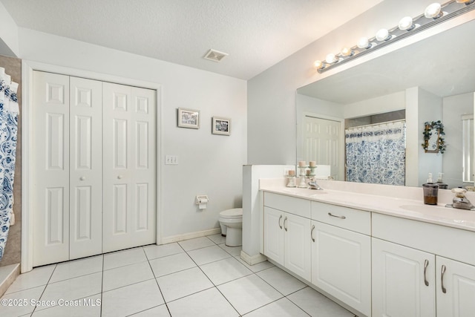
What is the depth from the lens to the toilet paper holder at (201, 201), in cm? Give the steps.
Opposite edges: (202, 195), (202, 209)
Actual span across the view ≈ 20.5 cm
Span in the image = 209 − 195 = 14 px
Focal length ≈ 210 px
Distance = focal length × actual span / span in the image = 210 × 20.5 / 14 = 307.5 cm
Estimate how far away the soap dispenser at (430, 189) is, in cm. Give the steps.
Opposite edges: (430, 173), (430, 205)
Actual span across the view ≈ 20.8 cm
Span in the image = 205 − 173 = 32 px
Distance = focal length × actual span / span in the image = 210 × 20.8 / 32 = 136.5 cm
